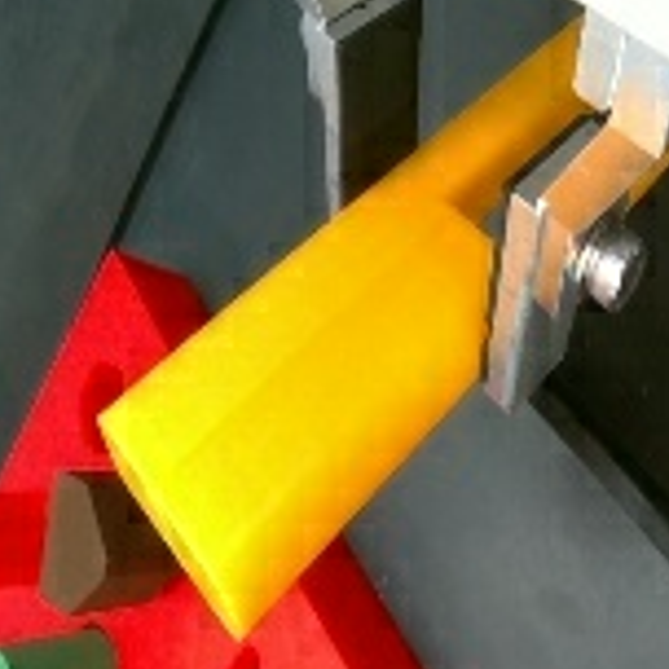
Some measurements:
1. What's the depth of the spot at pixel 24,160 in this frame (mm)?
406 mm, roughly.
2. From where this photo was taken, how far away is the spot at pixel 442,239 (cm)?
It's 15.1 cm away.
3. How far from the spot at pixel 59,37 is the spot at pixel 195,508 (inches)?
About 13.1 in apart.
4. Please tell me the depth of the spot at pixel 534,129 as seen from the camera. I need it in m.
Roughly 0.177 m.
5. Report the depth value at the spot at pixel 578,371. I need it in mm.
Around 259 mm.
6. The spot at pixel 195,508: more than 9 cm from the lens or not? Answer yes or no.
Yes
